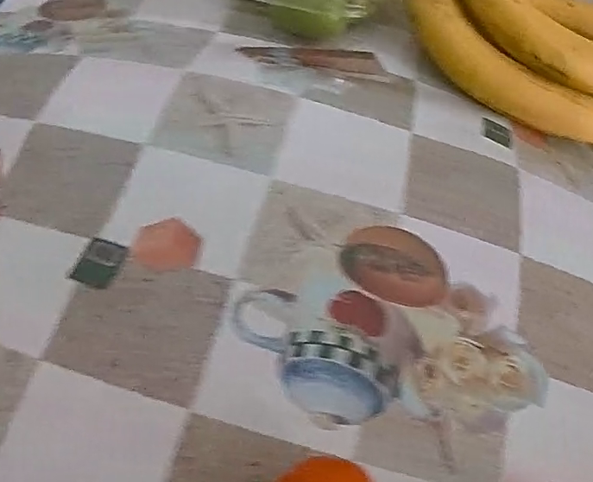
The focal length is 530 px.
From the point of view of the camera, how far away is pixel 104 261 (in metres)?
0.223

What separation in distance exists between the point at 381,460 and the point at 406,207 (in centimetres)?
12.4

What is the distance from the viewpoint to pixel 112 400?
18.9cm

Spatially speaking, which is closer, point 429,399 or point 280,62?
point 429,399

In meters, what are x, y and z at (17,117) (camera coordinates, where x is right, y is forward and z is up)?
(-0.151, 0.263, 0.075)

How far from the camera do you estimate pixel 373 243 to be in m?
0.248

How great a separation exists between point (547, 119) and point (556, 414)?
18.4 centimetres

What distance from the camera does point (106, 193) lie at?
0.797 ft

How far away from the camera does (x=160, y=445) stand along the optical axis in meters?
0.182

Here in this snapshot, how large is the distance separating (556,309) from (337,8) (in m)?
0.210

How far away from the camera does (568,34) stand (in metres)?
0.289

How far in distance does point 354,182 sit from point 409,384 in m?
0.105

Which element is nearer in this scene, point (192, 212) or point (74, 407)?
point (74, 407)

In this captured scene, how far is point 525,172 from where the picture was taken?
292mm

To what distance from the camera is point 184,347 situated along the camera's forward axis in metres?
0.206

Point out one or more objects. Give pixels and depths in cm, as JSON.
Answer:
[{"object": "checkered desk", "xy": [116, 419], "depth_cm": 18.5}]

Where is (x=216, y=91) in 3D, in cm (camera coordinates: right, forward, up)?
(-4.2, 28.8, 8.4)

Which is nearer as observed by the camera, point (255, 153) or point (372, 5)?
point (255, 153)
